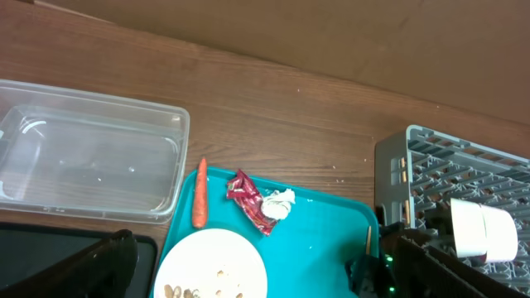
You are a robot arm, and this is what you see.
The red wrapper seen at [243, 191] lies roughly 419 millimeters from the fingertips.
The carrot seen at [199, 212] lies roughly 410 millimeters from the fingertips.
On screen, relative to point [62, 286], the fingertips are higher.
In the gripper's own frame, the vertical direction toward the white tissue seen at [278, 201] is down.
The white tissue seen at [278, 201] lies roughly 431 millimeters from the fingertips.
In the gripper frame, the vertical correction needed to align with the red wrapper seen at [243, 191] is 223 millimeters down.
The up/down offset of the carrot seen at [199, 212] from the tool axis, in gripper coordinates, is 239 millimeters down.
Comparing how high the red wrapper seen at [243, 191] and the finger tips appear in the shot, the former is higher.
